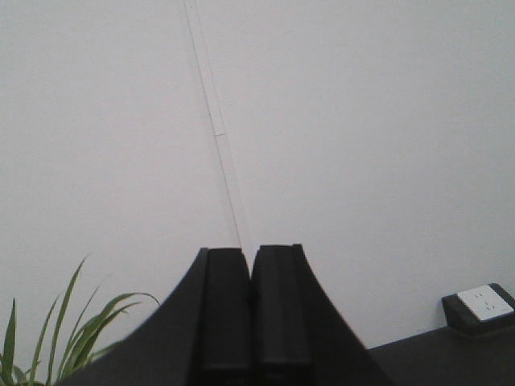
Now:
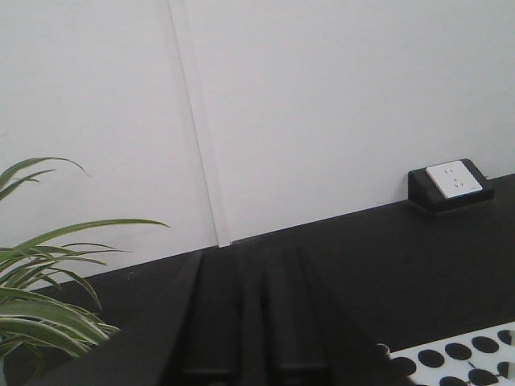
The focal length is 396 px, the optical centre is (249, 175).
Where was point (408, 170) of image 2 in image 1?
[440, 296]
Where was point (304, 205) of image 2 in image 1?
hidden
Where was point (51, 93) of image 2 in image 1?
[141, 242]
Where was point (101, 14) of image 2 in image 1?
[181, 184]
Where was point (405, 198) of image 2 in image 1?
[445, 325]
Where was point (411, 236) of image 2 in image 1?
[451, 358]
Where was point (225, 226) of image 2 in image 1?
hidden
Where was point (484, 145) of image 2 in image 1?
[509, 271]
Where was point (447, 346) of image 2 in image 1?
out of view
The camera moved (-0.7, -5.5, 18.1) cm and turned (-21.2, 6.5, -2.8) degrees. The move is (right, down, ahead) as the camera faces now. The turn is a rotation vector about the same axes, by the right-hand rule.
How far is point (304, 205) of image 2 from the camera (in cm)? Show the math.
In image 1: hidden, so can't triangulate
Depth ~ 85.7 cm
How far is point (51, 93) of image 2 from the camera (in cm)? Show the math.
In image 1: (141, 242)
Lens distortion: small
Without the rotation = (141, 242) rotated by (21.2, -6.5, 2.8) degrees = (90, 86)
Parallax in x = 90 - 51 = 39 px
Pixels from centre = 90 - 249 = -159 px
Depth = (focal length * move right - pixels from centre * move ahead) / parallax = (396 * (-0.7) - (-159) * 18.1) / 39 = (-277.2 - (-2877.9)) / 39 = 2600.7 / 39 = 66.7 cm
